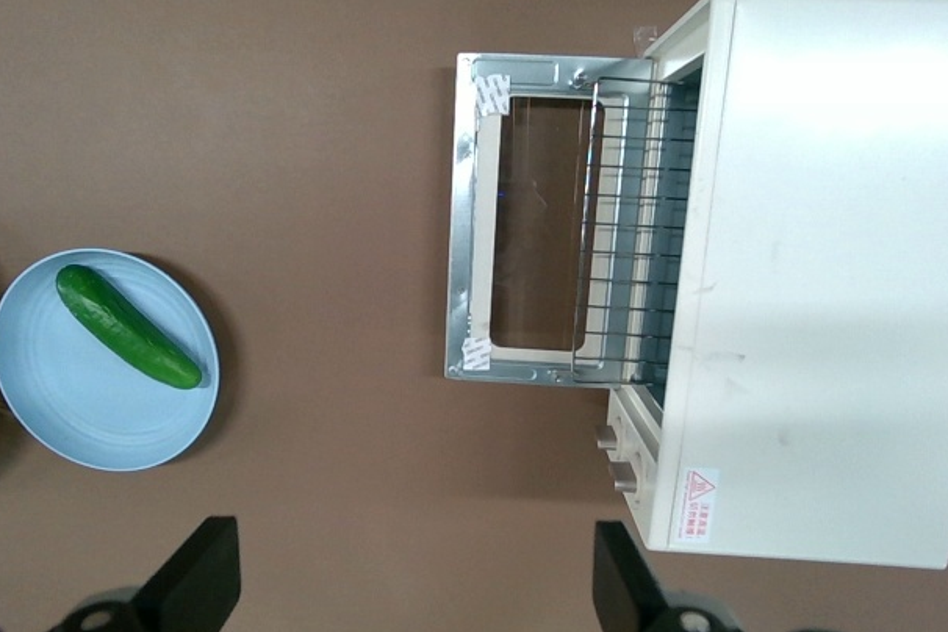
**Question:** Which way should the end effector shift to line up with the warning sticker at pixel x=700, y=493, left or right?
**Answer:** Right!

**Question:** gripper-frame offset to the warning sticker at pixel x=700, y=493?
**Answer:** Right by 6.4 inches; down by 3.8 inches; forward by 9.1 inches.

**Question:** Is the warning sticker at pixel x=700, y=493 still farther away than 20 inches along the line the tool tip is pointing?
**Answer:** No.

